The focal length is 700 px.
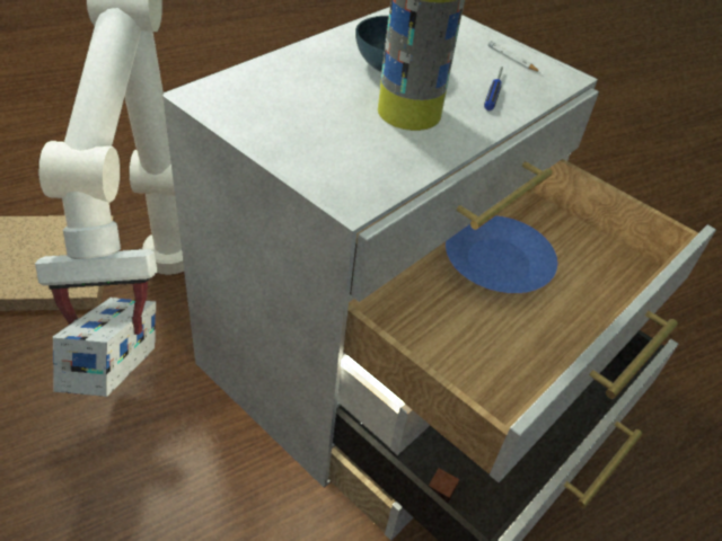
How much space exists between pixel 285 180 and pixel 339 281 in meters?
0.116

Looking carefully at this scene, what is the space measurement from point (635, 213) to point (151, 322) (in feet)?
2.324

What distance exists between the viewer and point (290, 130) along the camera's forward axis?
77.6cm

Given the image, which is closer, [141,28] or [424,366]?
[424,366]

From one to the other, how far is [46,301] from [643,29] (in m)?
1.959

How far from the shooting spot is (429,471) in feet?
3.056

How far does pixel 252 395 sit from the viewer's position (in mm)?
1044

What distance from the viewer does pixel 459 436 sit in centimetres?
72.4

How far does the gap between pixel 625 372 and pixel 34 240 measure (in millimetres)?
1039

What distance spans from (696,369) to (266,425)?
0.766m

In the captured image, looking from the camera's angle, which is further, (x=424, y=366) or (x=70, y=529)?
(x=70, y=529)

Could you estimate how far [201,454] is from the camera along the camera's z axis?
1038mm

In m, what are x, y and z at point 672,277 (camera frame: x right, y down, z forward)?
(0.375, 0.009, 0.839)

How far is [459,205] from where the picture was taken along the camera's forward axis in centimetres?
78.6

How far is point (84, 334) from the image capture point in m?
0.884

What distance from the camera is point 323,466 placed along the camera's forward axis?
982mm

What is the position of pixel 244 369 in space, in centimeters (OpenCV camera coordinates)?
(-17.0, 14.4, 101.8)

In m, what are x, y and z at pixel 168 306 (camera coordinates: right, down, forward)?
(-0.340, 0.063, 1.237)

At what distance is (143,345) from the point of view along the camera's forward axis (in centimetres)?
101.0

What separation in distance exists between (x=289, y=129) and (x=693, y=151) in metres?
1.342
